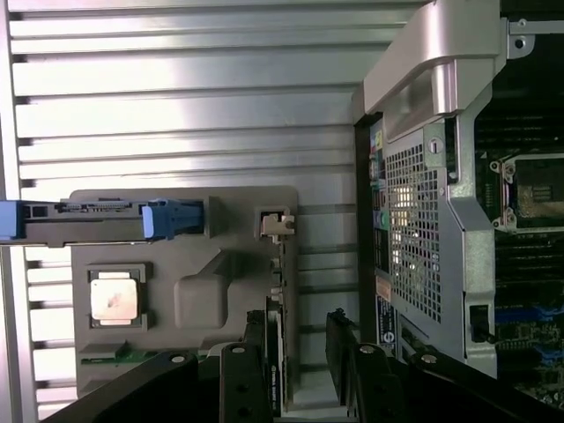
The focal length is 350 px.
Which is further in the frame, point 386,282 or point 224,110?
point 224,110

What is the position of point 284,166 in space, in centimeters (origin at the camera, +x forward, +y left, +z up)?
(34.2, -0.3, 4.9)

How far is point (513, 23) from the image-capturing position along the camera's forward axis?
0.18 m

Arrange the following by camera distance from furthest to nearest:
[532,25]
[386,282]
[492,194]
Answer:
[492,194] > [386,282] > [532,25]

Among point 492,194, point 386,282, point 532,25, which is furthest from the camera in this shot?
point 492,194

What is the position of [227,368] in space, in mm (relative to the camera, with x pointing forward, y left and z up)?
(94, 15, -42)

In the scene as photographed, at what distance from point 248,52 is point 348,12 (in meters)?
0.11

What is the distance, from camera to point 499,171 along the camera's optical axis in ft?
1.08

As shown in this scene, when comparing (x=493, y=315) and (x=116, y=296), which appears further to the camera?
(x=116, y=296)

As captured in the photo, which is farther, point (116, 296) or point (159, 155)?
point (159, 155)

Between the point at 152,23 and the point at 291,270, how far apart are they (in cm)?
27.6

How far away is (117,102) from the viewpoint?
0.34 metres

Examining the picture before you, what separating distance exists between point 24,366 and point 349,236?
1.136 feet

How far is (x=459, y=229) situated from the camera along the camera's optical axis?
0.592 ft

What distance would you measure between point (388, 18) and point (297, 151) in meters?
0.16

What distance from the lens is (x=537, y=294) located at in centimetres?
33.2

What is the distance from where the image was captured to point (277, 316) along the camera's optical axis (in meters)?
0.27

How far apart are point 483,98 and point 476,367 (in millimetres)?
146

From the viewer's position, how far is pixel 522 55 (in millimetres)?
180

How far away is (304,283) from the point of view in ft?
1.14

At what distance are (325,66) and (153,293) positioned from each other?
0.28m

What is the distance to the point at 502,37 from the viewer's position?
0.581 ft

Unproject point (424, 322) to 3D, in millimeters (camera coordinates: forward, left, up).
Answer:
(229, -95, -71)
